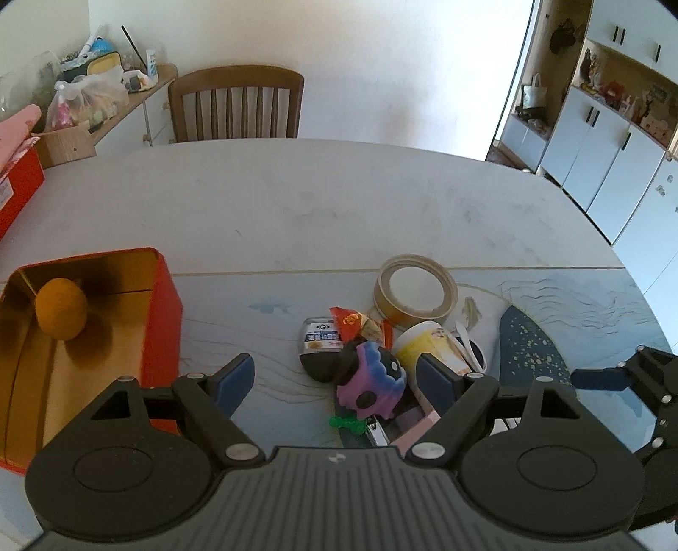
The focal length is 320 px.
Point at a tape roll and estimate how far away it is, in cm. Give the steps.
Location: (415, 292)
Edge pixels: (379, 271), (448, 315)
Apparent size = sqrt((448 - 379)^2 + (315 - 271)^2) = 82 px
Actual size: about 7.4 cm
Distance = focal length * actual size / apparent size = 320 * 7.4 / 82 = 28.9 cm
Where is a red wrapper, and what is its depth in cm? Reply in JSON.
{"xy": [354, 322], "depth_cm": 24.6}
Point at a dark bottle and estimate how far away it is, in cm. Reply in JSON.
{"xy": [320, 347], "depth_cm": 23.5}
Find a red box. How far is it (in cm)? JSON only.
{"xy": [162, 322], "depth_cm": 20.1}
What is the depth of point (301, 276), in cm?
30.1
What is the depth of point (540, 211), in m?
0.452
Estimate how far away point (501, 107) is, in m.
1.072
